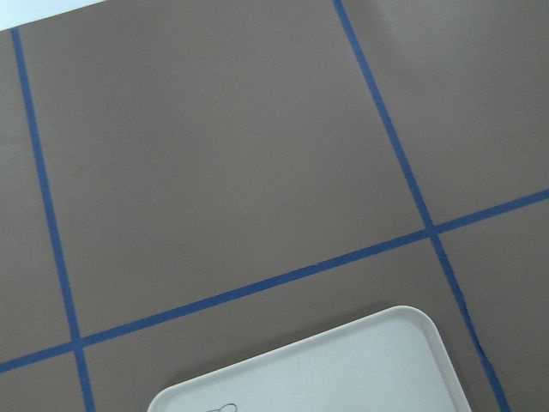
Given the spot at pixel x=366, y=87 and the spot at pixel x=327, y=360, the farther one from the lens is the spot at pixel x=366, y=87.
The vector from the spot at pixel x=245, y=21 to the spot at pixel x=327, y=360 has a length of forty-one centimetres.
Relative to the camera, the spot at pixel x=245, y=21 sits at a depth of fifty centimetres.
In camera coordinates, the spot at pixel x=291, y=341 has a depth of forty-two centimetres.
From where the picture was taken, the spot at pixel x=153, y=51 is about fifty centimetres away.
